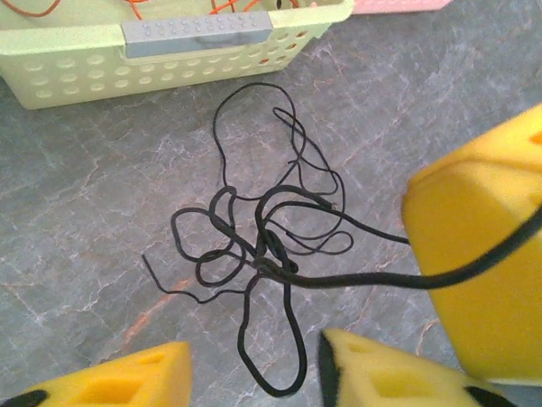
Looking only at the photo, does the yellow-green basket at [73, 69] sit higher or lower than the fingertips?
higher
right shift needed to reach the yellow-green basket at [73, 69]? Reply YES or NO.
NO
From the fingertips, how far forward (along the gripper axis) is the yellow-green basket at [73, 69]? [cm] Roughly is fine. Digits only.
13
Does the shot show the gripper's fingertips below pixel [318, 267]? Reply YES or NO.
YES
